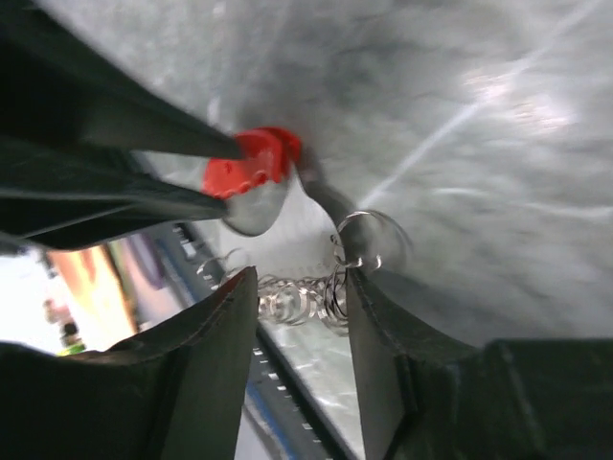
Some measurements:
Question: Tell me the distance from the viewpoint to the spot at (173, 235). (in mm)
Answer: 364 mm

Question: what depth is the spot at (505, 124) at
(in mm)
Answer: 93 mm

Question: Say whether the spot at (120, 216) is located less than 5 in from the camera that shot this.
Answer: No

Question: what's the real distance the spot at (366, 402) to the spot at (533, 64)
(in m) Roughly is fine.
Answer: 0.09 m

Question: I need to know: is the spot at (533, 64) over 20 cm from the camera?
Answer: No

